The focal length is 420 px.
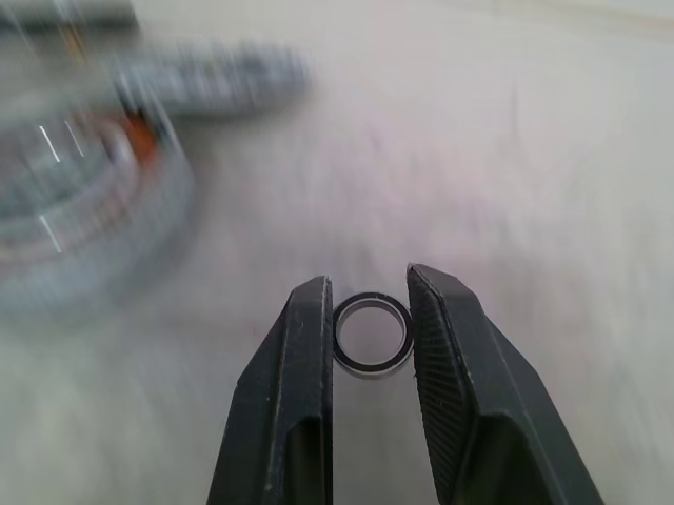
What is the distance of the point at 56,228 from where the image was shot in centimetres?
11.0

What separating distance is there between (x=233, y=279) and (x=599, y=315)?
10.6 centimetres

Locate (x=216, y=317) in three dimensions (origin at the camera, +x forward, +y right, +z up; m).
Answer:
(0.118, -0.033, -0.018)

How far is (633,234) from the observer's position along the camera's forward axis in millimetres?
130

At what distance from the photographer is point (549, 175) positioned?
5.88 inches

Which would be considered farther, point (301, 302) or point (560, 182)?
point (560, 182)

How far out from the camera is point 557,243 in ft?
0.429

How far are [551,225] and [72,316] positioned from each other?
0.151 metres

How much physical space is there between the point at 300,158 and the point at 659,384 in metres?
0.133

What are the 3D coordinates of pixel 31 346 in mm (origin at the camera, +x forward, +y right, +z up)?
(115, -84, -26)

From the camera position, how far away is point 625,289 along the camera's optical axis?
0.119 m

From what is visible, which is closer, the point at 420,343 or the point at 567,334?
the point at 420,343

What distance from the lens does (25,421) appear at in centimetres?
10.4

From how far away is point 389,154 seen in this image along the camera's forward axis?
0.540 ft

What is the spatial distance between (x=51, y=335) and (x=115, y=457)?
0.042 m

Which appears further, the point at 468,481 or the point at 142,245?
the point at 142,245

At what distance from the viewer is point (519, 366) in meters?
0.063
